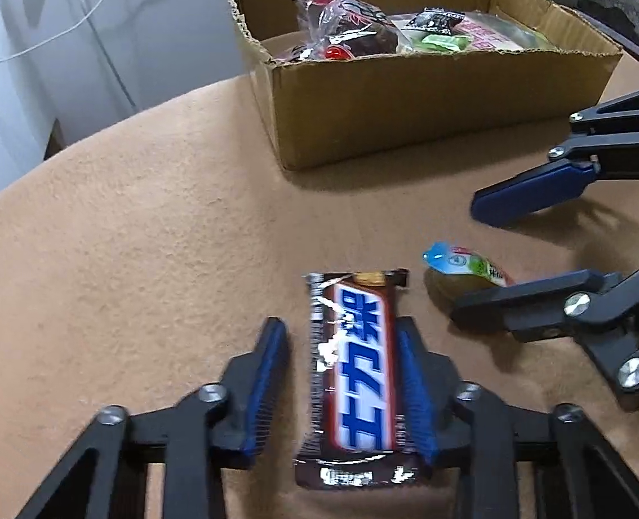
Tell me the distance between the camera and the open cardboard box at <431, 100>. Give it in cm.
about 14.3 centimeters
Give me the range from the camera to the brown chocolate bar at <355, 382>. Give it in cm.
about 9.9 centimeters
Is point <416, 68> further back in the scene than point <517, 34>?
no
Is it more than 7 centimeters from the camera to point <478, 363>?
yes
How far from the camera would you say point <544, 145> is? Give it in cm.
about 17.7 centimeters
